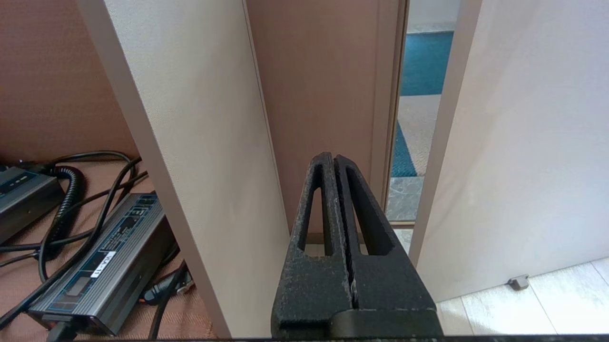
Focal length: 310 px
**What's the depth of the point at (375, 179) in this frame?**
847 millimeters

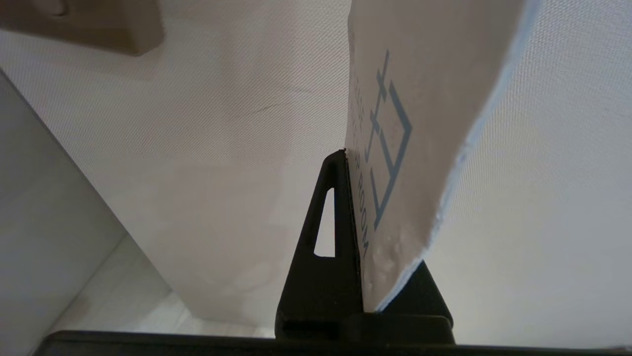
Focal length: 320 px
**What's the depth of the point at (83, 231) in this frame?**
760 millimeters

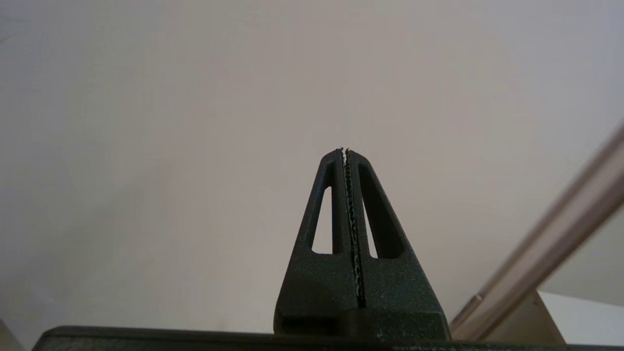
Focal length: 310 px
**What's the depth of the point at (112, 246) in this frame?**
421 millimeters

